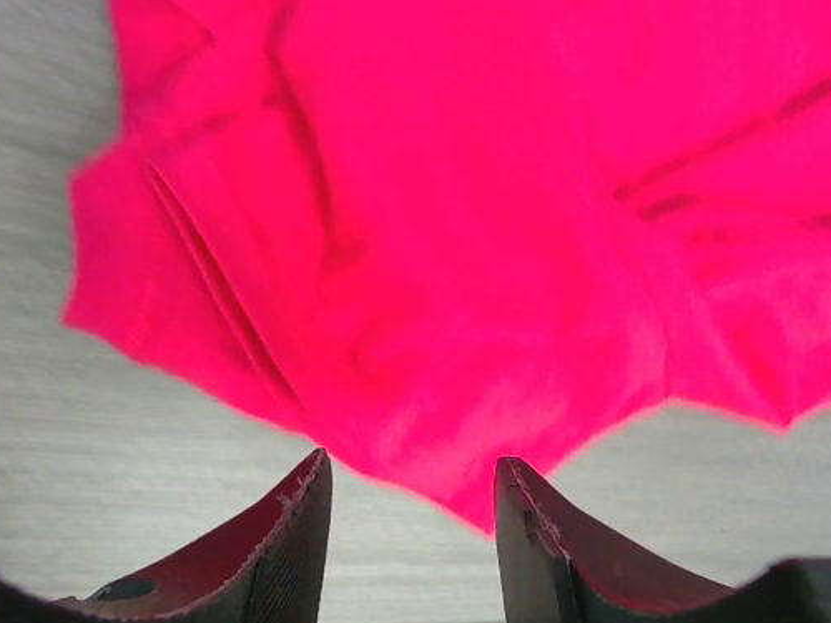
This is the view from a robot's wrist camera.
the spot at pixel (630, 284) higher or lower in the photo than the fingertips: higher
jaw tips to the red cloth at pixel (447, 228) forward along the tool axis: 9.5 cm
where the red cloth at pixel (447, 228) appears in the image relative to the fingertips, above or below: above
